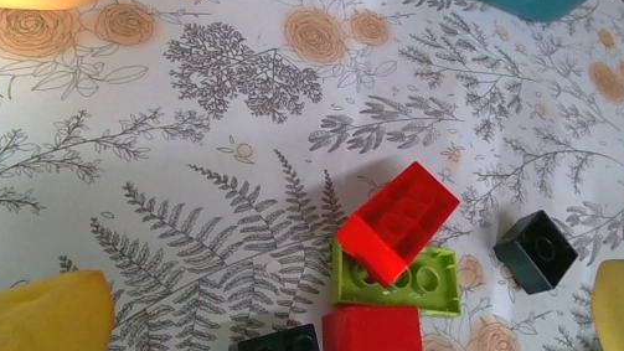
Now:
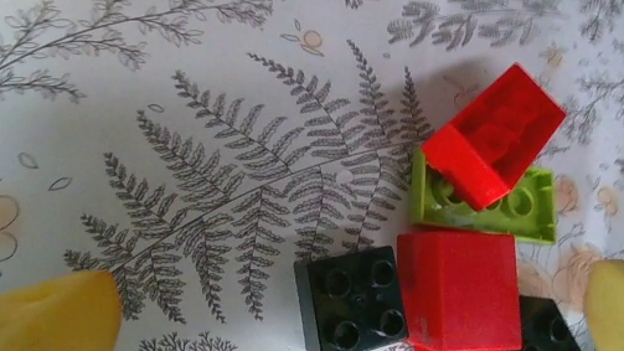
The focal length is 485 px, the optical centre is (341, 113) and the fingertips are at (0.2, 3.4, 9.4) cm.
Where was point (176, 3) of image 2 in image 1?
[128, 125]
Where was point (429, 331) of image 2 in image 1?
out of view
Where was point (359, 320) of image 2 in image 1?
out of view
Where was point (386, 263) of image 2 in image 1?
[307, 338]
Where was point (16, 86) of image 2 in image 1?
out of view
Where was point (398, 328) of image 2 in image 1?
out of view
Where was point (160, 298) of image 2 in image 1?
out of view
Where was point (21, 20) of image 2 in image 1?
out of view
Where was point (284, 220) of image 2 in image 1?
[220, 308]
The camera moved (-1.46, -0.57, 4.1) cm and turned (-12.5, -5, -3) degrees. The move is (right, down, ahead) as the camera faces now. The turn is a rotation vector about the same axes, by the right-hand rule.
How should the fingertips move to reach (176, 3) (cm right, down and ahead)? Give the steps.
Match in image 1: (128, 125)
Lens distortion: small
Corrected for the turn = (128, 125) rotated by (12.5, 5, 3) degrees = (175, 9)
Parallax in y = 9 - 3 = 6 px, too small to triangulate
Depth: about 18.6 cm
Right of the camera = (x - centre x) * depth / focal length = (176 - 341) * 18.6 / 485 = -6.3 cm
Down from the camera = (y - centre y) * depth / focal length = (3 - 113) * 18.6 / 485 = -4.2 cm
From the fingertips = (right, down, depth) - fingertips = (-6.3, -4.2, 18.6) - (0.2, 3.4, 9.4) = (-6.5, -7.6, 9.2) cm
Would closing now pinch that exact spot? no
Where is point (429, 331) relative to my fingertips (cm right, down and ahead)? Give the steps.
Match in image 1: out of view, so can't triangulate
Depth: about 16.0 cm
Right of the camera = (x - centre x) * depth / focal length = (429 - 341) * 16.0 / 485 = 2.9 cm
Down from the camera = (y - centre y) * depth / focal length = (331 - 113) * 16.0 / 485 = 7.2 cm
From the fingertips = (right, down, depth) - fingertips = (2.9, 7.2, 16.0) - (0.2, 3.4, 9.4) = (2.7, 3.8, 6.6) cm
Would closing now pinch that exact spot? no
